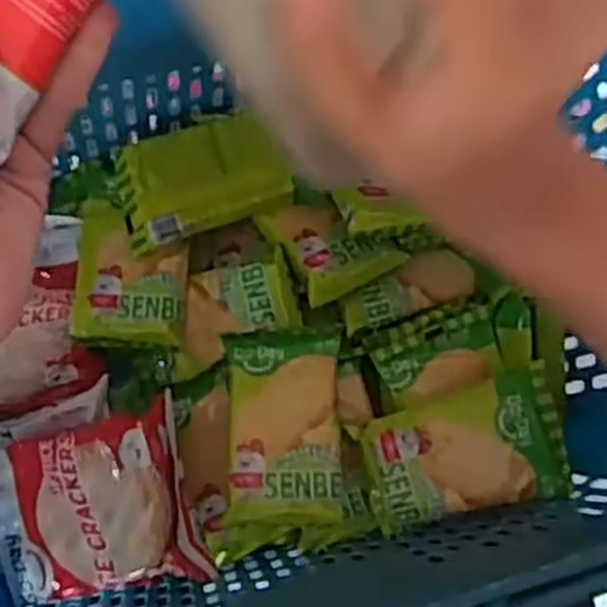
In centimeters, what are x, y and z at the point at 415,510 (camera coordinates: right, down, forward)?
(5.4, 10.0, 42.5)

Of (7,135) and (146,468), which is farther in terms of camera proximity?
(146,468)

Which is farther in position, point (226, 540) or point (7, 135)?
point (226, 540)

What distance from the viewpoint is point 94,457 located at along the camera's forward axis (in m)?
0.407

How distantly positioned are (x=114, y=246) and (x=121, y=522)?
149 mm

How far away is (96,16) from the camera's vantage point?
0.273 m

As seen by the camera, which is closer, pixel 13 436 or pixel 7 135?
pixel 7 135

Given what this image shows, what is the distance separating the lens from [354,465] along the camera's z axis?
0.447 m

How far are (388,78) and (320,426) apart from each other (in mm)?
240

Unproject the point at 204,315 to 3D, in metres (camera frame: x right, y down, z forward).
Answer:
(-0.052, 0.006, 0.464)

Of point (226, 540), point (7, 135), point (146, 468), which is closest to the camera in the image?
point (7, 135)

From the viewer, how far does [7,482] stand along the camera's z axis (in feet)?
1.364

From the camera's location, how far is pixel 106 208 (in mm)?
474

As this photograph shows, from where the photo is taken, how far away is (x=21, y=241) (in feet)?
0.873

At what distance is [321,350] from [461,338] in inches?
2.75

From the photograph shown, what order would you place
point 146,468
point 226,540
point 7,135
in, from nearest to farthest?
point 7,135 → point 146,468 → point 226,540

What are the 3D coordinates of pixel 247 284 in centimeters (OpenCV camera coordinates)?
(-2.9, -1.0, 45.8)

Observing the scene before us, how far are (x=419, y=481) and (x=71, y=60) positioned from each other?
25.4 centimetres

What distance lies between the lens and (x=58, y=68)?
0.273 meters

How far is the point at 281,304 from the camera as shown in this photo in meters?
0.455

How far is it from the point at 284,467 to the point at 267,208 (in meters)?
0.133

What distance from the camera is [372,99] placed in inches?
8.98

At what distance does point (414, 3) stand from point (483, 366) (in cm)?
27.4
